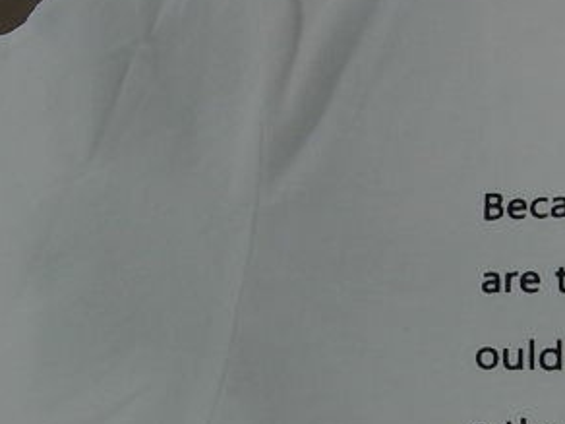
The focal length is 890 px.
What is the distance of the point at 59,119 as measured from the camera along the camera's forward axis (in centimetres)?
33.8

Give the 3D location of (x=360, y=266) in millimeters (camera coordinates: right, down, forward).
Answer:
(25, 17, 283)

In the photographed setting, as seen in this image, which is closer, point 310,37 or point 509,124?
point 509,124

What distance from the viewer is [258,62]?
0.32 m

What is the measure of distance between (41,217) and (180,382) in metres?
0.09

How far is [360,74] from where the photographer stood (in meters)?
0.30

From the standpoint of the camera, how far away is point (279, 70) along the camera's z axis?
1.025ft

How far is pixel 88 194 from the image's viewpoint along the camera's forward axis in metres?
0.32

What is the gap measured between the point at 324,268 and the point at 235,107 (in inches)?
2.67

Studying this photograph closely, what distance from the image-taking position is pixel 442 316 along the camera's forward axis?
270mm

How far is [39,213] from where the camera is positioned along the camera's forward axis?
328 millimetres

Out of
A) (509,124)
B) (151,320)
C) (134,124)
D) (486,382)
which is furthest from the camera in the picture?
(134,124)

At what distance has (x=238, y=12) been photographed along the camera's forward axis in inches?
12.78

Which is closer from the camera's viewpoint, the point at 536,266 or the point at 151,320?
the point at 536,266

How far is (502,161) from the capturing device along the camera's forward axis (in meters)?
0.28

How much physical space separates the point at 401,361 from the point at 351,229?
0.05m

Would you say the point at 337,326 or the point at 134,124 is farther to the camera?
the point at 134,124

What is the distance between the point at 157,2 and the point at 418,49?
102 mm

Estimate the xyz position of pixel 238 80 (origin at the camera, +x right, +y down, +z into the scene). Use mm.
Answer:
(-15, -46, 317)

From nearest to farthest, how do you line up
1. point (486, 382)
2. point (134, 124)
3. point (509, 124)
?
1. point (486, 382)
2. point (509, 124)
3. point (134, 124)

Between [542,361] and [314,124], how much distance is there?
0.11m

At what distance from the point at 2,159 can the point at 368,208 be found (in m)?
0.14

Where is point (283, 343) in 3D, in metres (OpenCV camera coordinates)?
(0.000, 0.042, 0.284)
